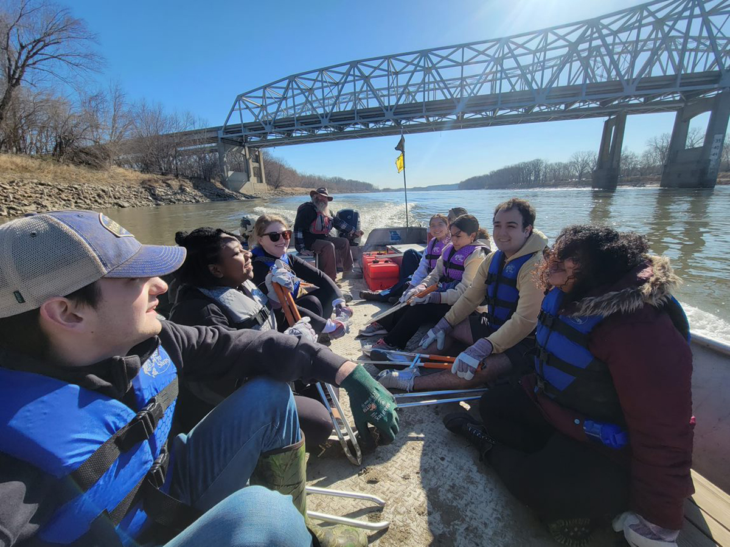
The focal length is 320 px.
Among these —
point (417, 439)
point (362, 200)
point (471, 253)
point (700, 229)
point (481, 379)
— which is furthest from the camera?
point (362, 200)

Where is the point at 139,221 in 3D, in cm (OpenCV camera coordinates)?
(-1093, -251, 1551)

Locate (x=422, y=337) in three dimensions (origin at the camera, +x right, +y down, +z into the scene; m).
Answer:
(0.60, 0.67, 3.33)

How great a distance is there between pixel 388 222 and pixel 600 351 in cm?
1210

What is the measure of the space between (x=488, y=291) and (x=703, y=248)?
37.9ft

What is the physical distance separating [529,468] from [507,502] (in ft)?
0.75

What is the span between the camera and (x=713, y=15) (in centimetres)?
3603

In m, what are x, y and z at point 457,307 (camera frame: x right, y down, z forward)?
(0.82, 0.30, 2.84)

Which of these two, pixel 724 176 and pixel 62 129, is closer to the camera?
pixel 62 129

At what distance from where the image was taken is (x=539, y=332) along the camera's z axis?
5.71 ft

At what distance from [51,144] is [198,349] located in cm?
3233

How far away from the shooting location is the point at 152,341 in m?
1.02

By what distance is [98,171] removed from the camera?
24.3m

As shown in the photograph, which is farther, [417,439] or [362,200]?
[362,200]

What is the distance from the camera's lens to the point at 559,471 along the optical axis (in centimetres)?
141

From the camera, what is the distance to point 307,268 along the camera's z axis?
130 inches

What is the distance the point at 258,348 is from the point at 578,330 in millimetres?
1432

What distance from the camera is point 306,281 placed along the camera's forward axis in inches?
132

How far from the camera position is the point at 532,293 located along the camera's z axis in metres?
2.22

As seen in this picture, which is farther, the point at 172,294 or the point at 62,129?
the point at 62,129

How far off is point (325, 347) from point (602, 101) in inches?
1854

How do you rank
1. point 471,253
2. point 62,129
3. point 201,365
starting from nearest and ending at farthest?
point 201,365 → point 471,253 → point 62,129

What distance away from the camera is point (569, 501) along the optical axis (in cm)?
134
